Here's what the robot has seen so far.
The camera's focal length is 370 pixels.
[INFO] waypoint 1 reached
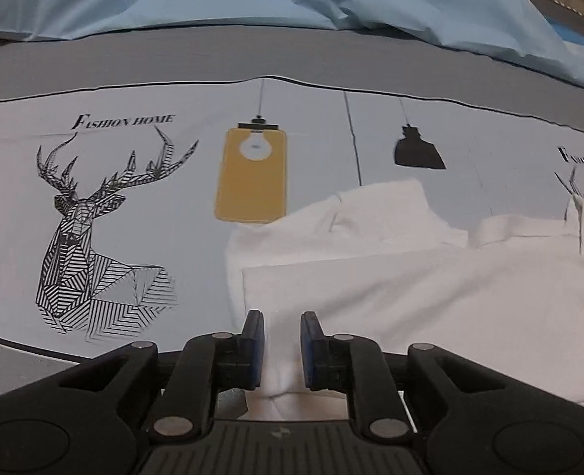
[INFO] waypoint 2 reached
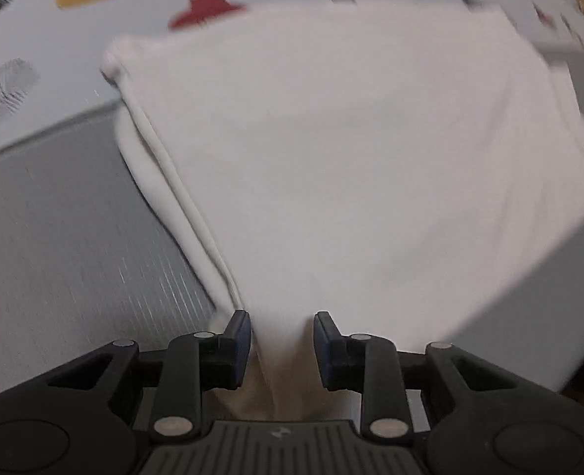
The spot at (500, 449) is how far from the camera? approx. 50 mm
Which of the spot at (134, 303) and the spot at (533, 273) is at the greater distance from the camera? the spot at (533, 273)
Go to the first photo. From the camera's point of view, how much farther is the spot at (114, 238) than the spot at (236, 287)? approx. 53 mm
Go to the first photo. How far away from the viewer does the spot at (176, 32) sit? approx. 470 mm
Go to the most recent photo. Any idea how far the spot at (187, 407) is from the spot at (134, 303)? approx. 138 mm
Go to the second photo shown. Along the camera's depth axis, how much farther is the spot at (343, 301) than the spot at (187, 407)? approx. 137 mm
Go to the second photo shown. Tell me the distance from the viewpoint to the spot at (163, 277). approx. 196 mm
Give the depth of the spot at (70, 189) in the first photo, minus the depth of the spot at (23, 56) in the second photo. 103 mm
